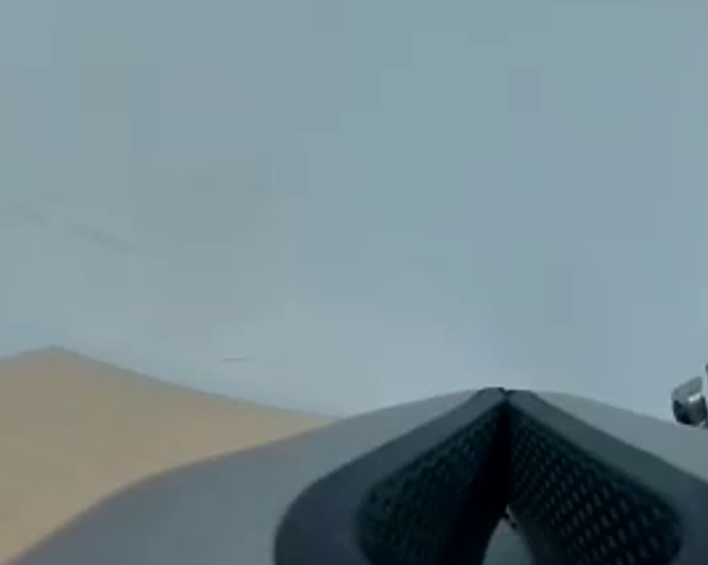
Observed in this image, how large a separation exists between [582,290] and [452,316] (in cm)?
30.0

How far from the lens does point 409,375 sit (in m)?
0.798

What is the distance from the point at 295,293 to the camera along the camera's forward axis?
31.39 inches

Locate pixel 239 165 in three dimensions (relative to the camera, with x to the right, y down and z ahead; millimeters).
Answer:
(-228, -217, 792)

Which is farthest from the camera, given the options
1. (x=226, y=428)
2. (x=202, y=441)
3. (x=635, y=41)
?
(x=635, y=41)

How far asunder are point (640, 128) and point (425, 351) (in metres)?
0.757

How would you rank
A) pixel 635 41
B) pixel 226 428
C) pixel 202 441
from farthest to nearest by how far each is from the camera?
pixel 635 41
pixel 226 428
pixel 202 441

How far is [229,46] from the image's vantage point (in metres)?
0.782

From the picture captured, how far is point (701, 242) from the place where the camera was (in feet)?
2.535

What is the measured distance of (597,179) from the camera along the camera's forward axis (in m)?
0.775

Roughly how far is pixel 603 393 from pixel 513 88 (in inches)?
28.97

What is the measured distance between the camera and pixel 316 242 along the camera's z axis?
0.794 m

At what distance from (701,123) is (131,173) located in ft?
4.610

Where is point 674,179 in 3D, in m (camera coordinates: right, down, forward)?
(0.798, -0.239, 0.768)

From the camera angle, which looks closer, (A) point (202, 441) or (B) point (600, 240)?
(A) point (202, 441)

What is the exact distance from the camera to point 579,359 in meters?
0.789

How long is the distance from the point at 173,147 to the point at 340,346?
0.503m

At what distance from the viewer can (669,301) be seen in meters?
0.781

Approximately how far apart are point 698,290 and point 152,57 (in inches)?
55.35

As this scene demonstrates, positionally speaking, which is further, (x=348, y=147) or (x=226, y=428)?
(x=348, y=147)

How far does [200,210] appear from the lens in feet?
2.616

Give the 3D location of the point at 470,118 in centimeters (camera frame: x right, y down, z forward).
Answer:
(23.3, -34.7, 77.7)
